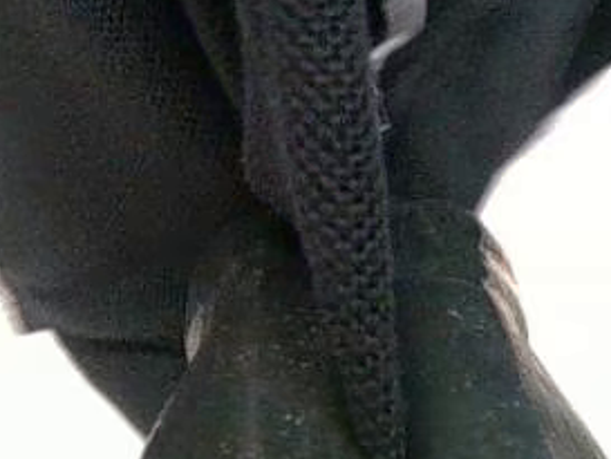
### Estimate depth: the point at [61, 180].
about 11.4cm

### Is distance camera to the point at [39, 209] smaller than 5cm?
no

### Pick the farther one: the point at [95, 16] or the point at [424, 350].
the point at [95, 16]

